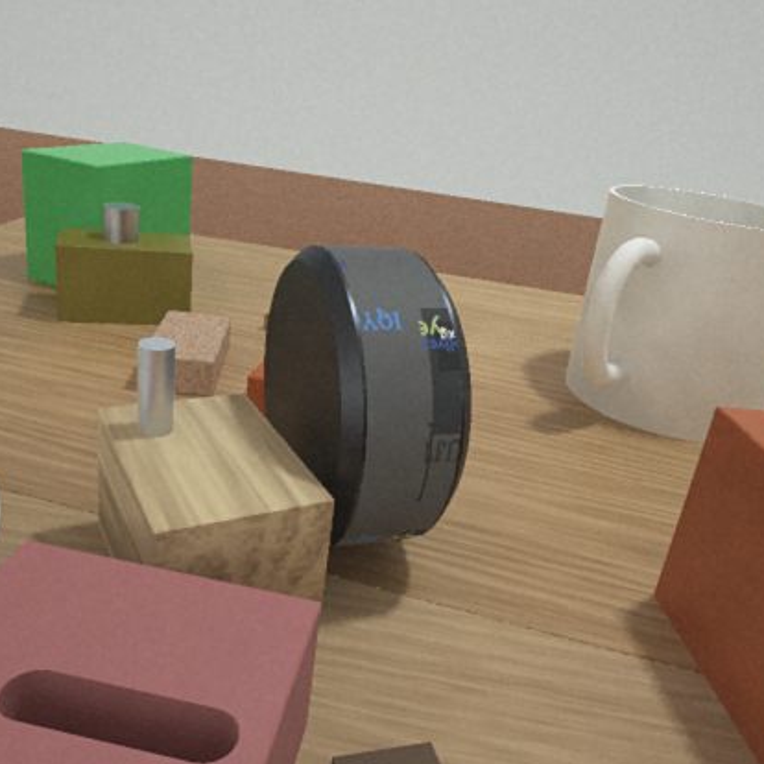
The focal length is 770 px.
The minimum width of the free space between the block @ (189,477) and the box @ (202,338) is 7.6 centimeters.
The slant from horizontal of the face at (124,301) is 90°.
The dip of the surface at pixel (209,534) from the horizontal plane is 90°.
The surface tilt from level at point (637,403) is 89°.
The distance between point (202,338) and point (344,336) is 15.2 centimeters.
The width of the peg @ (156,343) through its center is 0.9 centimeters.
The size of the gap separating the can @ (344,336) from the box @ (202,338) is 5.2 centimeters.
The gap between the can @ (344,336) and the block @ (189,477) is 0.4 centimeters.
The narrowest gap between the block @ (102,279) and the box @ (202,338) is 2.2 centimeters.
